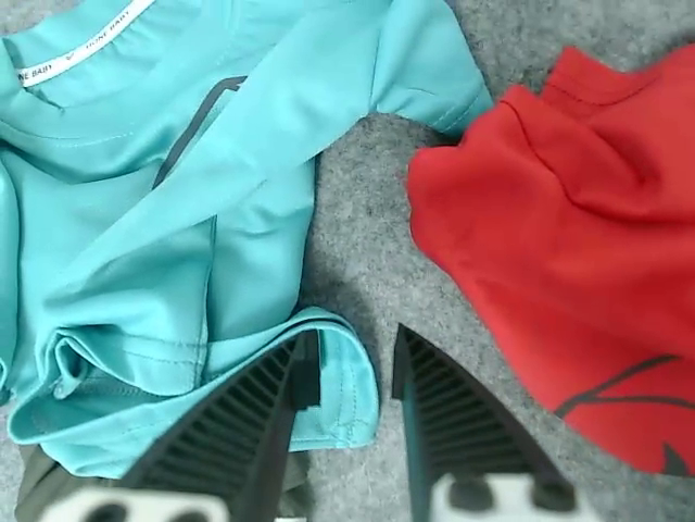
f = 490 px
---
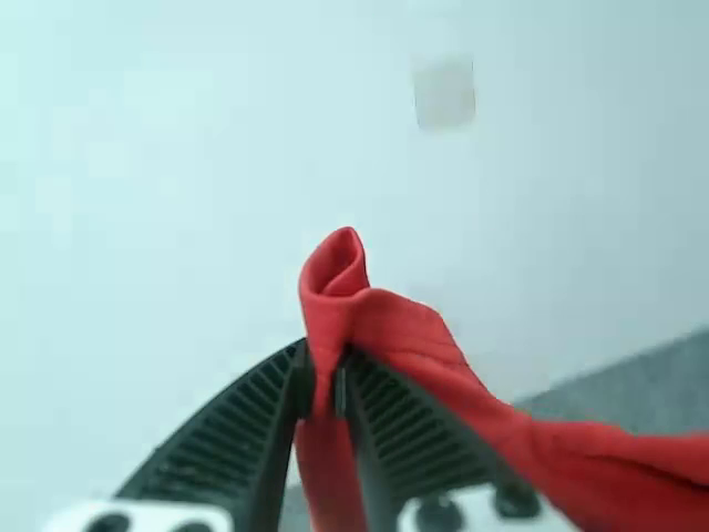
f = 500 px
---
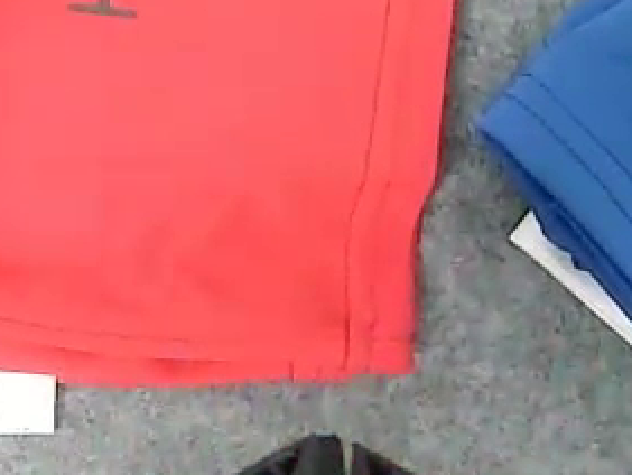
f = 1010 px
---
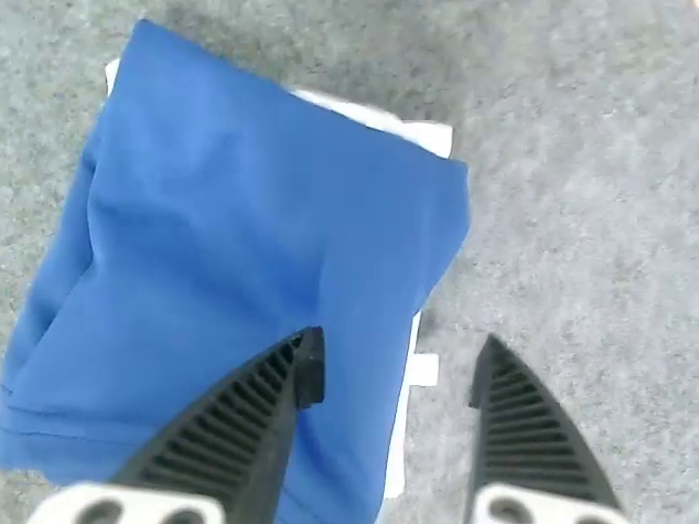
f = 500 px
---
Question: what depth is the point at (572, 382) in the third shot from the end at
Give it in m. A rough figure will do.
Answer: Approx. 0.61 m.

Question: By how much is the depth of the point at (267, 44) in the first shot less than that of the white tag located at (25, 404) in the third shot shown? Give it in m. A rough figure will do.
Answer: 0.04 m.

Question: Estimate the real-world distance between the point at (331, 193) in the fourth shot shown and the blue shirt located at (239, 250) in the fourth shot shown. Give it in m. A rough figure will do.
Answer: Approx. 0.04 m.

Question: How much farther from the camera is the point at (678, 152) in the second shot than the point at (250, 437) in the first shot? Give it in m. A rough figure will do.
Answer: 0.43 m.

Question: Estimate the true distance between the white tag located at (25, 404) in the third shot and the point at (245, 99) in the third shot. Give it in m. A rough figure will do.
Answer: Approx. 0.09 m.

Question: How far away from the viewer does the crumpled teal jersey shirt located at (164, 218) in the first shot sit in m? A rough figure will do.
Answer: Approx. 0.20 m.

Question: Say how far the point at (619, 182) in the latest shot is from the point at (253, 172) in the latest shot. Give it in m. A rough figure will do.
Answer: Approx. 0.17 m.

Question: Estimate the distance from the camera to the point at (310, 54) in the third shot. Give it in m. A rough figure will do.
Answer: Approx. 0.26 m.

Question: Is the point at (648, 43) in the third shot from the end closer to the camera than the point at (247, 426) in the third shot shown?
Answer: No.

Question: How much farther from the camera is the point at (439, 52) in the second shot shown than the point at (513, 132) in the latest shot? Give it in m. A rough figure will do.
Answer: 0.24 m.

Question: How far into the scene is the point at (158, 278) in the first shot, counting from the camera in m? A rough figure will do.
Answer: Approx. 0.19 m.

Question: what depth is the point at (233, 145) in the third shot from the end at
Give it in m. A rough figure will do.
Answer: Approx. 0.46 m.

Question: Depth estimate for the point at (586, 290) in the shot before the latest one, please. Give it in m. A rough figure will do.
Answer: Approx. 0.26 m.

